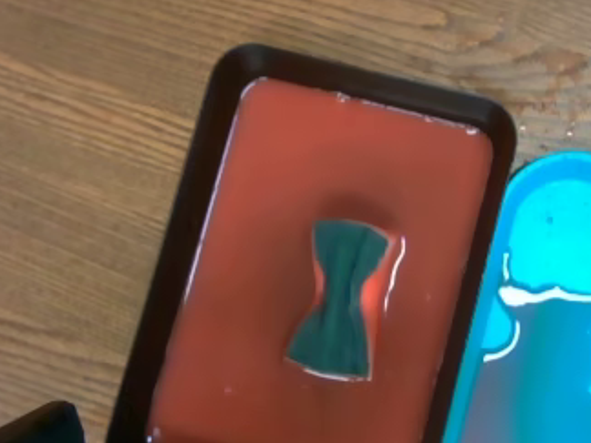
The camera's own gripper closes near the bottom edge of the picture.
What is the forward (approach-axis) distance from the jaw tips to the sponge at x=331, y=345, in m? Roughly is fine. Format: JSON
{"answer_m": 0.21}
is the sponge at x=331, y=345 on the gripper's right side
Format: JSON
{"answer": false}
